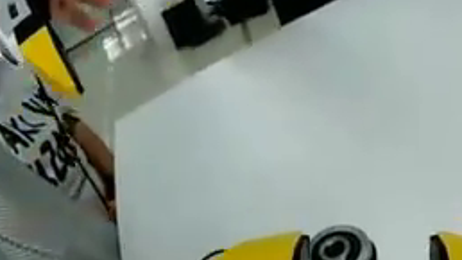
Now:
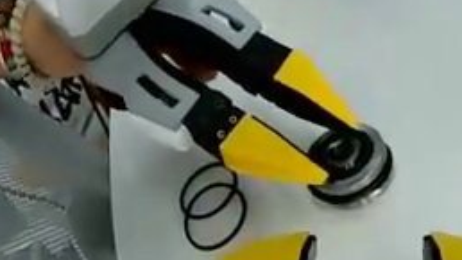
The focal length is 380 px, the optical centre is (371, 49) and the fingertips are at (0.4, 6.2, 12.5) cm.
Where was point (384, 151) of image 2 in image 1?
[369, 247]
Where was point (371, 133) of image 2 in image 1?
[359, 234]
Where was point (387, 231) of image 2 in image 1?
out of view
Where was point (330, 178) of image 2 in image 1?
out of view
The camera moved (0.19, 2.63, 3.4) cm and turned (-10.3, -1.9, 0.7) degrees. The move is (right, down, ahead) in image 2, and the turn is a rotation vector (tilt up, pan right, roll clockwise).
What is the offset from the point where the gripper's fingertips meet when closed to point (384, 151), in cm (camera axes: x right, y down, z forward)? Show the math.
Match in image 1: (369, 247)
Lens distortion: too large to triangulate
Depth ≈ 17.5 cm
Right of the camera = (x - centre x) * depth / focal length = (384 - 371) * 17.5 / 380 = 0.6 cm
Down from the camera = (y - centre y) * depth / focal length = (151 - 49) * 17.5 / 380 = 4.7 cm
From the fingertips = (right, down, depth) - fingertips = (0.6, 4.7, 17.5) - (0.4, 6.2, 12.5) = (0.2, -1.5, 5.0) cm
Between the fingers? no
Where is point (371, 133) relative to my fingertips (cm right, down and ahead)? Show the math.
Match in image 1: (359, 234)
Lens distortion: too large to triangulate
Depth ≈ 18.3 cm
Right of the camera = (x - centre x) * depth / focal length = (371 - 371) * 18.3 / 380 = 0.0 cm
Down from the camera = (y - centre y) * depth / focal length = (133 - 49) * 18.3 / 380 = 4.0 cm
From the fingertips = (right, down, depth) - fingertips = (0.0, 4.0, 18.3) - (0.4, 6.2, 12.5) = (-0.4, -2.2, 5.8) cm
Between the fingers? no
